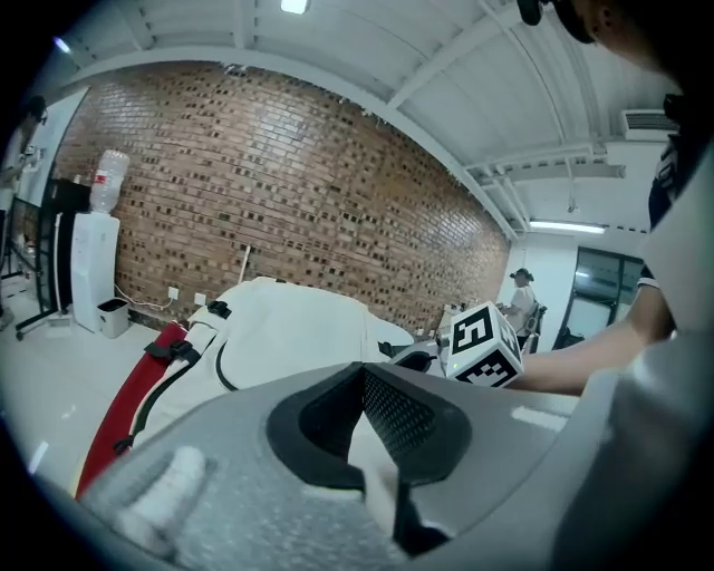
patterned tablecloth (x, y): Can't see any patterned tablecloth.
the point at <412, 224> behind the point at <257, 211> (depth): 0.56 m.
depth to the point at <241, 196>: 1.00 m.
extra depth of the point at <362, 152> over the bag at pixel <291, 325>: 0.97 m.
